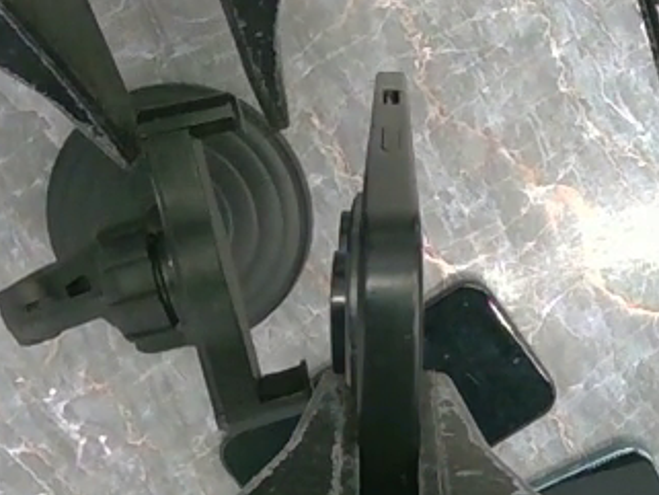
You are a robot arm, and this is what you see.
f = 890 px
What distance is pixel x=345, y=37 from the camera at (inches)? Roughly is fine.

15 inches

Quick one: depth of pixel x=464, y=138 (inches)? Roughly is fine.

15 inches

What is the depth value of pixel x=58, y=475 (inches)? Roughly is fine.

17 inches

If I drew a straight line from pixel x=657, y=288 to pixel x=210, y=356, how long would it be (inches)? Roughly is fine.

10 inches

